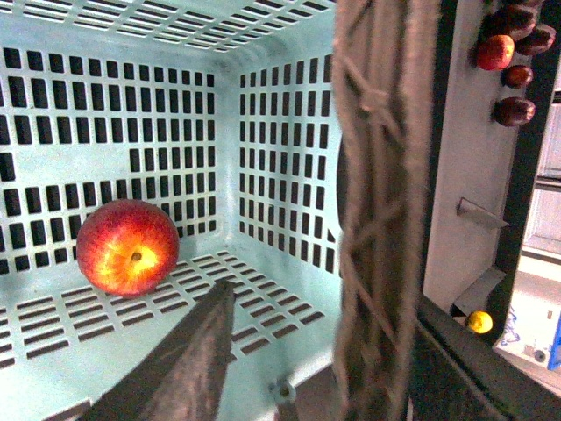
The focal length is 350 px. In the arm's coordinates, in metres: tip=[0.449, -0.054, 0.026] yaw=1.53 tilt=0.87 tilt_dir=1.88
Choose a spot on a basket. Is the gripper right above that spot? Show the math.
Basket: pixel (191, 107)
Where the gripper would land: (37, 178)
Error right in the image ≈ 0.133 m
Error up in the image ≈ 0.058 m
Image right, in the arm's axes = (cos(yaw), sin(yaw)) = (cos(1.53), sin(1.53)) = (0.041, 0.999)
Image up, in the arm's axes = (-sin(yaw), cos(yaw)) = (-0.999, 0.041)
Move = error right × image right + error up × image up = 0.133 × (0.041, 0.999) + 0.058 × (-0.999, 0.041) = (-0.052, 0.135) m
Goal = tip + move = (0.449, -0.054) + (-0.052, 0.135) = (0.397, 0.081) m
Distance to move = √((-0.052)² + 0.135²) = 0.145 m
Lined up (within 0.02 m)? 0.145 ≥ 0.02, so no
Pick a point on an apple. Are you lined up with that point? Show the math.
Apple: pixel (127, 245)
Where the gripper would land: (37, 178)
Error right in the image ≈ 0.038 m
Error up in the image ≈ -0.047 m
Image right, in the arm's axes = (cos(yaw), sin(yaw)) = (cos(1.53), sin(1.53)) = (0.041, 0.999)
Image up, in the arm's axes = (-sin(yaw), cos(yaw)) = (-0.999, 0.041)
Move = error right × image right + error up × image up = 0.038 × (0.041, 0.999) + (-0.047) × (-0.999, 0.041) = (0.049, 0.036) m
Goal = tip + move = (0.449, -0.054) + (0.049, 0.036) = (0.498, -0.018) m
Distance to move = √(0.049² + 0.036²) = 0.061 m
Lined up (within 0.02 m)? 0.061 ≥ 0.02, so no
